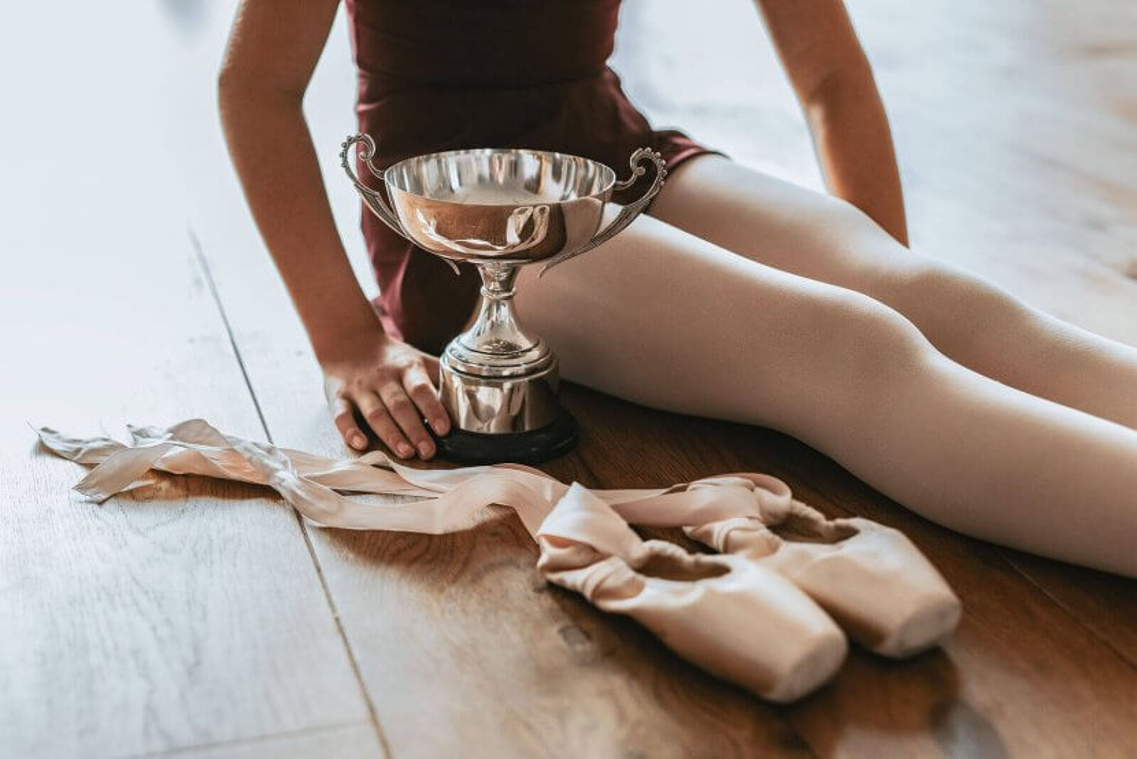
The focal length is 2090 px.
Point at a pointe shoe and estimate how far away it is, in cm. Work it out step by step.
Position in the image: (695, 599)
Opposite edges: (541, 525), (834, 670)
Size in the image = √((834 - 541)² + (670 - 525)²) = 327 px
Physical size ≈ 18.5 cm
Distance from the camera = focal length · physical size / size in the image = 2090 · 18.5 / 327 = 118.2 cm
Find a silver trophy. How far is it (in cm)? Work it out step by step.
Position in the image: (502, 241)
Opposite edges: (496, 148), (507, 458)
Size in the image = √((507 - 496)² + (458 - 148)²) = 310 px
Physical size ≈ 20.9 cm
Distance from the camera = focal length · physical size / size in the image = 2090 · 20.9 / 310 = 140.9 cm
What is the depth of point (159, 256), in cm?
185.4
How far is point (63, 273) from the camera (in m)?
1.786
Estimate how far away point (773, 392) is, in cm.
140.7
